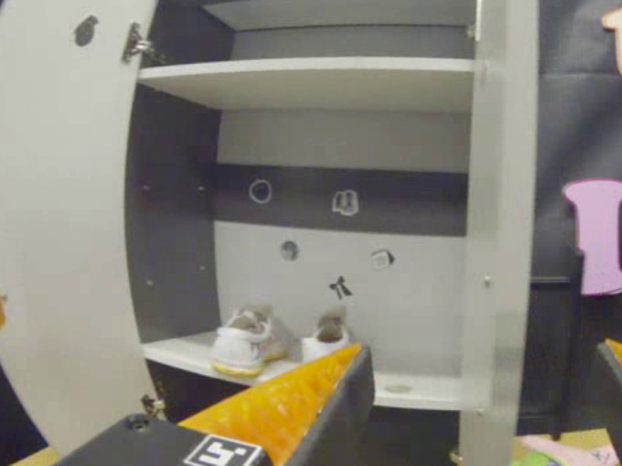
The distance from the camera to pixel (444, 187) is 702mm.
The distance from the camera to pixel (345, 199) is 766mm.
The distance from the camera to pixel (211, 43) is 713mm.
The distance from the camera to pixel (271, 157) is 807mm.
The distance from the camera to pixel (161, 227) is 693mm.
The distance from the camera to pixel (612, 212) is 808mm.
